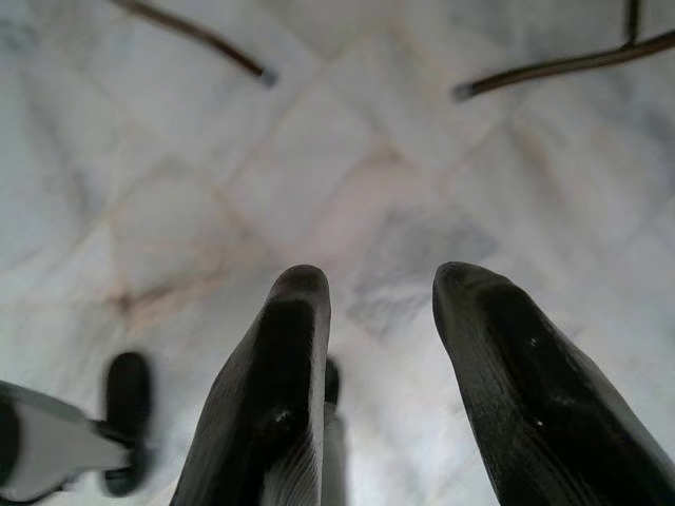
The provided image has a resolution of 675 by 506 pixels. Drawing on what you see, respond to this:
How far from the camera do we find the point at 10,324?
2.169 ft

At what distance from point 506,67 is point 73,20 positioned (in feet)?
2.761

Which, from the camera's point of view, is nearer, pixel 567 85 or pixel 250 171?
pixel 250 171

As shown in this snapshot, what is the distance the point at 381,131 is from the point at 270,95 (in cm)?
20.0

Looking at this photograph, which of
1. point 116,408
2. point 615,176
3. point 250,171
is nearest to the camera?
point 116,408

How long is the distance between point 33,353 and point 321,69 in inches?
26.00

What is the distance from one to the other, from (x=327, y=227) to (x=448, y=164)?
9.02 inches

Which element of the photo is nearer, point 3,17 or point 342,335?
point 342,335

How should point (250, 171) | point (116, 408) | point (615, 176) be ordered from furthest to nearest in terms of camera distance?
1. point (615, 176)
2. point (250, 171)
3. point (116, 408)

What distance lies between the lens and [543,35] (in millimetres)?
834

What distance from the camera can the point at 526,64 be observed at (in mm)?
818

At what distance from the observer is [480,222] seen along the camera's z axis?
0.691m

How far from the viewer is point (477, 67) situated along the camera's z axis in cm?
80.0

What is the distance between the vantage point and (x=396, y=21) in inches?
32.08

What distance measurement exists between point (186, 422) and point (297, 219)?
1.147 ft

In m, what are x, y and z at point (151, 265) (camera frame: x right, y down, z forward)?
(-0.295, 0.020, 0.672)

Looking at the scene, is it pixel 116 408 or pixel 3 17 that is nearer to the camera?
pixel 116 408

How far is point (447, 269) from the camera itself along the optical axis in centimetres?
11.0

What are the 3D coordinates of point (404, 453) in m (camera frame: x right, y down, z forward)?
(0.100, 0.302, 0.638)

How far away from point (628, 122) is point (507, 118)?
0.266 m

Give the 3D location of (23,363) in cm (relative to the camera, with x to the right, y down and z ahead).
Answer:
(-48.3, 16.9, 65.3)

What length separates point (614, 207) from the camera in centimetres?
78.2

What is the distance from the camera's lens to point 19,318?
0.662 meters
